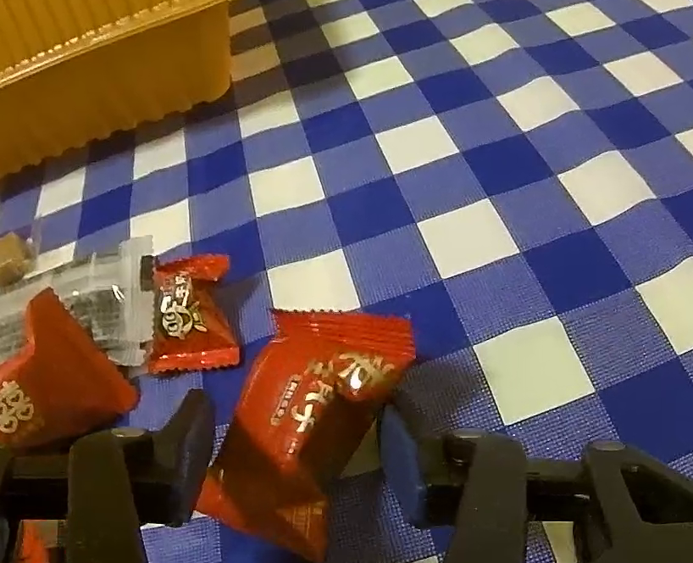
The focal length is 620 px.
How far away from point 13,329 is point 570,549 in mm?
194

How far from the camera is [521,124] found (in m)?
0.245

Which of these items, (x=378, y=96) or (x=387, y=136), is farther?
(x=378, y=96)

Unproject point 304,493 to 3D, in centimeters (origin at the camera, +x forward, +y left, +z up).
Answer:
(12.8, 0.8, -4.5)

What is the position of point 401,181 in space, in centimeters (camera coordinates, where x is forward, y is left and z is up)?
(23.9, -2.1, 3.8)

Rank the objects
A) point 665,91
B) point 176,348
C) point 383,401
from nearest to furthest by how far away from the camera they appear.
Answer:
1. point 383,401
2. point 176,348
3. point 665,91

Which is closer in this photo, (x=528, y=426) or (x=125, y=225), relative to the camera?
(x=528, y=426)

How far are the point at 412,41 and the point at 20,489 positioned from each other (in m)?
0.283

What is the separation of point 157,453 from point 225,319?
0.114m

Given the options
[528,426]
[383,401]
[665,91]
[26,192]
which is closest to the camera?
[383,401]

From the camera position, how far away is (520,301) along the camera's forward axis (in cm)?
19.3

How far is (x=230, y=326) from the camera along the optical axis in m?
0.213

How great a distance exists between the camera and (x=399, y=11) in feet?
1.074

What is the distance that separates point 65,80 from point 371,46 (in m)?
0.154

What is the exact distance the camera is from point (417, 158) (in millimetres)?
246

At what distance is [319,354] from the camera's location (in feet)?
0.461

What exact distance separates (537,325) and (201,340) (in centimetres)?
10.6

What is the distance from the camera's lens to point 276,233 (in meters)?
0.237

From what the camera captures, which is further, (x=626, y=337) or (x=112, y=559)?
(x=626, y=337)

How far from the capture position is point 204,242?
0.242 meters

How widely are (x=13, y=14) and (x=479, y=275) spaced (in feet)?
1.338

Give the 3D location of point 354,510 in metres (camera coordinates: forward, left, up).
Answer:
(0.161, -0.003, -0.061)

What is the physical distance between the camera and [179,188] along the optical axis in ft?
0.887
